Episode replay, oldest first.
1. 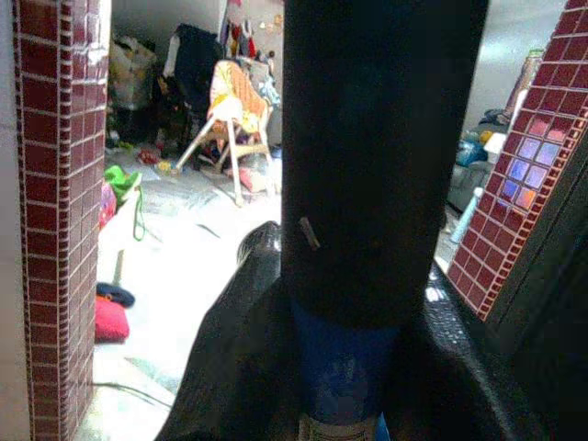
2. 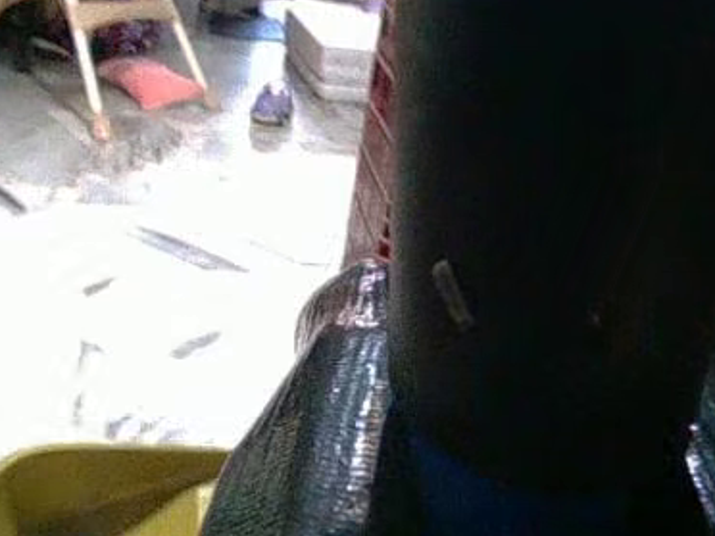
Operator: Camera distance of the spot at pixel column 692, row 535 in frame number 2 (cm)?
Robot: The spot at pixel column 692, row 535 in frame number 2 is at a depth of 5.8 centimeters.
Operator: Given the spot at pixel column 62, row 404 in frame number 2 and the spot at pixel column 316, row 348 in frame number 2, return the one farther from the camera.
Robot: Comparing the spot at pixel column 316, row 348 in frame number 2 and the spot at pixel column 62, row 404 in frame number 2, the more distant object is the spot at pixel column 62, row 404 in frame number 2.
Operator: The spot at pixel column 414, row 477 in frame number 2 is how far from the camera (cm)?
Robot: From the lens, the spot at pixel column 414, row 477 in frame number 2 is about 6.3 centimeters away.
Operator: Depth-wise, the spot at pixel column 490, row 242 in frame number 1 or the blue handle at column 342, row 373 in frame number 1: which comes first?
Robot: Of the spot at pixel column 490, row 242 in frame number 1 and the blue handle at column 342, row 373 in frame number 1, the shallower in depth is the blue handle at column 342, row 373 in frame number 1.
